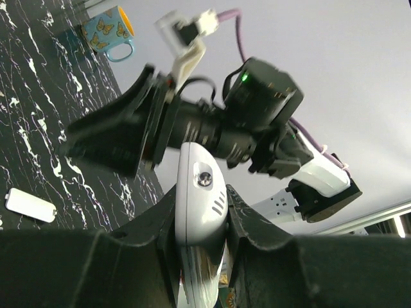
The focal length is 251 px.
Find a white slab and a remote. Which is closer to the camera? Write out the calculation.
White slab: pixel (28, 204), depth ~ 29.6 cm
Remote: pixel (200, 212), depth ~ 8.5 cm
Depths: 8.5 < 29.6
Answer: remote
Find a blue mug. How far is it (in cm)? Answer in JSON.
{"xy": [108, 32], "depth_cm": 65.8}
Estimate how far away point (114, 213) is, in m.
0.482
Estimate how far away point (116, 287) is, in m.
0.038
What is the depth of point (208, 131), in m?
0.271
